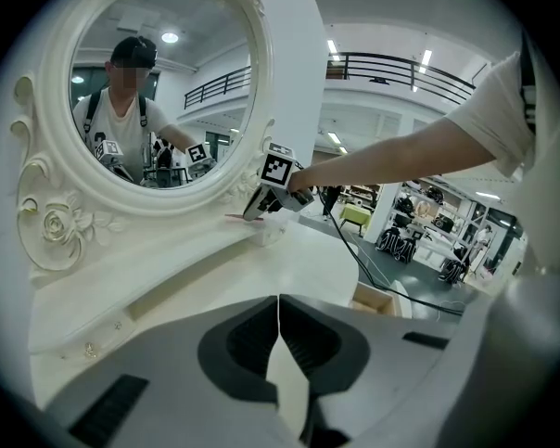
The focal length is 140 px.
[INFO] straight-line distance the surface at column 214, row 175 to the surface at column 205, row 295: 0.295 m
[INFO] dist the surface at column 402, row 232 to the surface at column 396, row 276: 1.095 m
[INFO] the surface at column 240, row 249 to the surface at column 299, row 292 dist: 0.217 m
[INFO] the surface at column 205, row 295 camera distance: 0.257 m
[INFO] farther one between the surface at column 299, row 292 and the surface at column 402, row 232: the surface at column 402, row 232
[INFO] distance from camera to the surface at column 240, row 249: 0.421 m
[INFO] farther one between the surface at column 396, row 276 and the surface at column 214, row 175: the surface at column 396, row 276
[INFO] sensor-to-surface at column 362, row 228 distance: 3.200 m
